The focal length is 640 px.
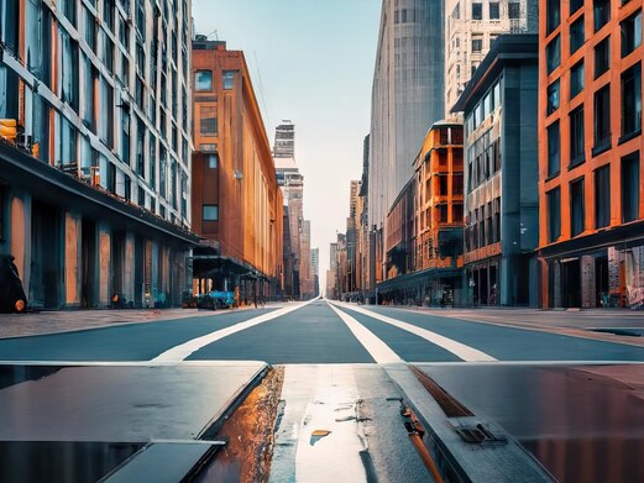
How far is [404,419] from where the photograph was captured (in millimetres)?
3609

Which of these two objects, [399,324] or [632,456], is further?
[399,324]

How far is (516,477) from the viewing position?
2.41 meters

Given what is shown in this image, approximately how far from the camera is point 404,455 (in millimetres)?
2846

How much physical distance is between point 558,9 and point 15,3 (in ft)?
113

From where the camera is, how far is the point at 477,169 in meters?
64.2

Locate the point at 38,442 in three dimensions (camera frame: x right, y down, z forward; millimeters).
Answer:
(-1330, 947, 2995)

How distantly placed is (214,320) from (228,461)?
51.7ft

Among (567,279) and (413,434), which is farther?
(567,279)

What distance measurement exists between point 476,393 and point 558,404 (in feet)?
2.00

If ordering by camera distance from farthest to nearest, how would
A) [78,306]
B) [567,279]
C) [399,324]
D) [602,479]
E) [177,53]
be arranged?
[177,53], [567,279], [78,306], [399,324], [602,479]

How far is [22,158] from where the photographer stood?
76.4 feet

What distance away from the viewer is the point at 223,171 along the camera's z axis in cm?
7555

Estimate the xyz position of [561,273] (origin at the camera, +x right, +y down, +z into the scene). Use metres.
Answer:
(15.44, 2.07, 41.26)

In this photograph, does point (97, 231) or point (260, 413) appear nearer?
point (260, 413)

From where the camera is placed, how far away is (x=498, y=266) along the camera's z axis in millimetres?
55794

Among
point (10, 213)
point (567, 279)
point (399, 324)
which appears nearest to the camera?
point (399, 324)

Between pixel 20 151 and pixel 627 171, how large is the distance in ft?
95.1

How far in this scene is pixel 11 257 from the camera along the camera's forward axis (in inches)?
733

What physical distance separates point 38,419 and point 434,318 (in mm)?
19211

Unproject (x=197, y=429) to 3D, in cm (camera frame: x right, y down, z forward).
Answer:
(-63, 95, 323)

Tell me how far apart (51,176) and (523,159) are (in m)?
39.1

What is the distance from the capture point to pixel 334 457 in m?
2.82
